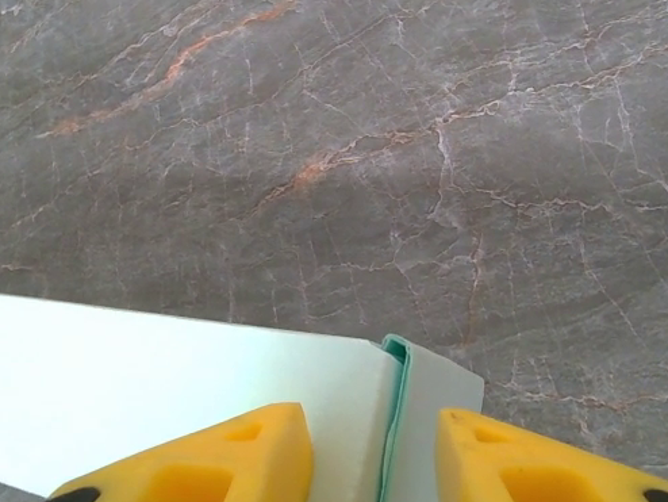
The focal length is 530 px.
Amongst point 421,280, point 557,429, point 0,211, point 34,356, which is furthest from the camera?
point 0,211

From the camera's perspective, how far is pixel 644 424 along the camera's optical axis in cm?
16.3

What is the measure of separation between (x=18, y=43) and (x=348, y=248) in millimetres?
287

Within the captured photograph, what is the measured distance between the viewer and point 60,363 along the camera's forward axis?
12.8 cm

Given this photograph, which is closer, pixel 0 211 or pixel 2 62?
pixel 0 211

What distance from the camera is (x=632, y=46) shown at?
0.196 metres

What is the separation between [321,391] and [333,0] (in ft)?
0.729

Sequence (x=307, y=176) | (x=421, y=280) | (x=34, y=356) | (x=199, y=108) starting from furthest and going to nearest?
(x=199, y=108)
(x=307, y=176)
(x=421, y=280)
(x=34, y=356)

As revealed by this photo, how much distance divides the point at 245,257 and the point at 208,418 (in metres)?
0.138

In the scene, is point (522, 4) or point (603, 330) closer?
point (603, 330)

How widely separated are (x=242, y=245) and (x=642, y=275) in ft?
0.534

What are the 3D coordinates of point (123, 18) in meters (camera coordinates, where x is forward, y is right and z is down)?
(0.321, -0.126, -0.140)

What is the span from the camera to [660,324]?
0.553 feet

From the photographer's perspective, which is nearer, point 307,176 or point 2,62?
point 307,176

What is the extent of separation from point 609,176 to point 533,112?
1.56 inches

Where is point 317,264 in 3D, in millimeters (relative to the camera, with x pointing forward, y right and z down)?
(225, -7, 6)

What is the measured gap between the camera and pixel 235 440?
8.0cm

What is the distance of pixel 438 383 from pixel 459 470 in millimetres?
45

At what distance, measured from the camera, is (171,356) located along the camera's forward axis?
11.6cm

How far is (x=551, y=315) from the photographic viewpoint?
0.600ft

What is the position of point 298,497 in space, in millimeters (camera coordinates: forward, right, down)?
(87, -6, 40)

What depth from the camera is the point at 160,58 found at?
29.9 cm

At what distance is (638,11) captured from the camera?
0.199 m
